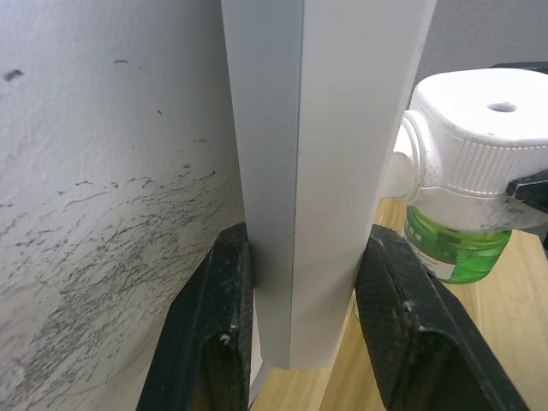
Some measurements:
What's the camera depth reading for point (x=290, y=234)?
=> Looks like 7.4 cm.
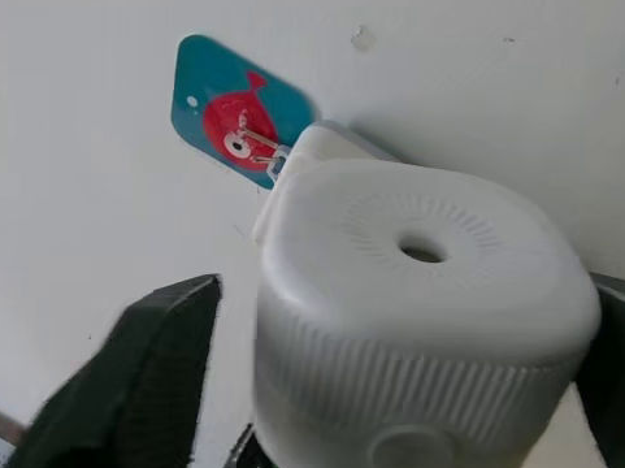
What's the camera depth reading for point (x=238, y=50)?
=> Looks like 23.2 cm.
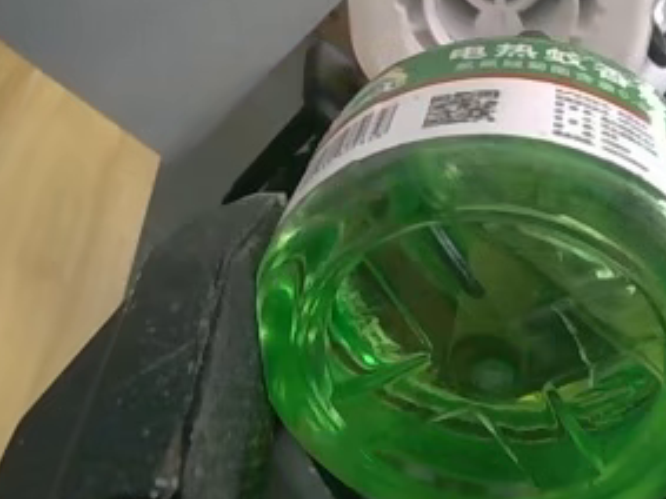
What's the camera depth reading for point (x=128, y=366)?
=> Looks like 6.9 cm.
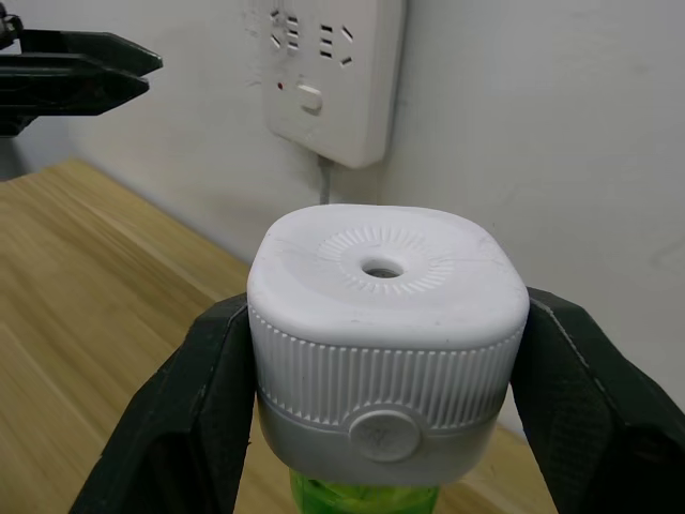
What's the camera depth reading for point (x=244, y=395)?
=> Looks like 8.2 cm.
